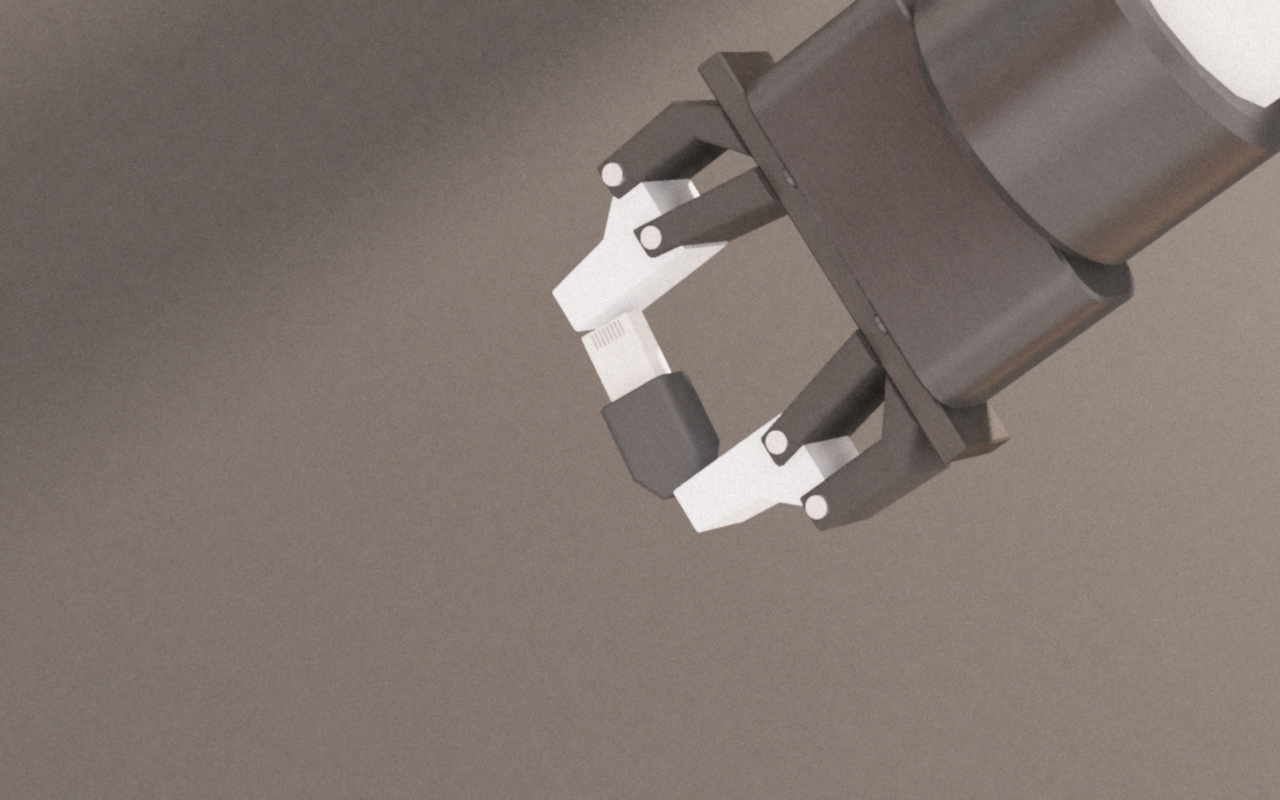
Prompt: Quick one: depth of the plug at 650,407? (Unit: centimetres)
Response: Around 80.0 cm

Prompt: In this picture, how far from the camera is the surface at 1011,112? (Unit: centimetres)
Response: Around 73.0 cm

Prompt: How far does the camera sit from the surface at 665,418? (Unit: centimetres)
Response: Around 79.9 cm

Prompt: Can you tell if the surface at 575,53 is closer to the camera than the surface at 710,442?
Response: No

Prompt: Going by depth from the camera, is the surface at 898,161 the nearer one relative to the surface at 805,527?
Response: Yes

